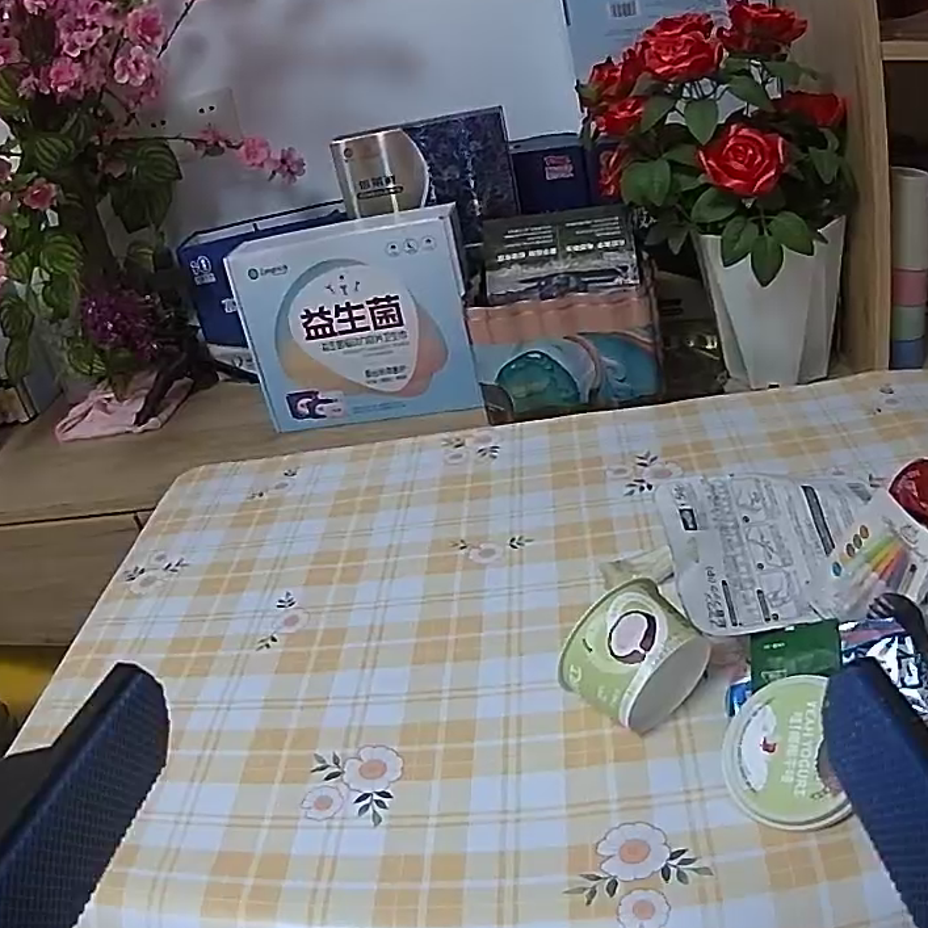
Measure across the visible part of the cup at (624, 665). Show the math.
Physical size ≈ 7.6 cm
Endpoints: (586, 704), (679, 611)
Size in pixels = √((679 − 586)² + (704 − 611)²) = 132 px
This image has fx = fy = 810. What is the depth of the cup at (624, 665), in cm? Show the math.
Distance = focal length × physical size / size in pixels = 810 × 7.6 / 132 = 46.6 cm
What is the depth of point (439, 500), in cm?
74.4
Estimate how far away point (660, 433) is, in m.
0.784
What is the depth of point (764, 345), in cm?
84.2
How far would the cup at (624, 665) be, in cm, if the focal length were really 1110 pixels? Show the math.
Distance = focal length × physical size / size in pixels = 1110 × 7.6 / 132 = 63.9 cm
